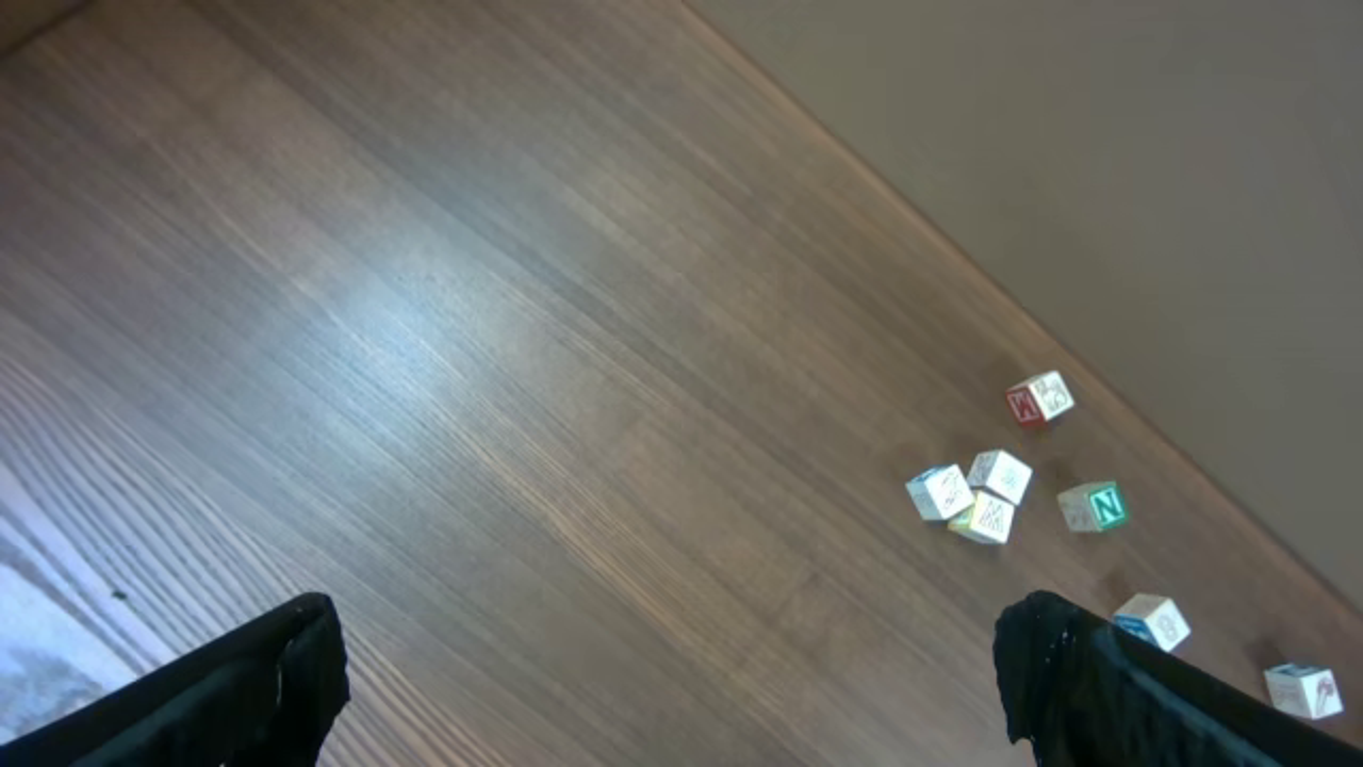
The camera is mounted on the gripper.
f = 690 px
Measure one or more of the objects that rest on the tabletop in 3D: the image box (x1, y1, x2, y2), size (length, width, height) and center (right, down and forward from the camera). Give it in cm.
white letter cube: [907, 464, 971, 522], [3.5, 3.1, 3.0], [18.5, 8.1, 50.4] cm
white letter cube: [967, 450, 1033, 507], [3.9, 3.1, 3.0], [23.4, 7.1, 51.6] cm
white letter cube: [1058, 482, 1129, 533], [3.6, 2.8, 3.2], [31.4, 9.5, 52.7] cm
white letter cube: [1007, 371, 1075, 426], [3.4, 3.3, 3.1], [27.7, 1.3, 53.9] cm

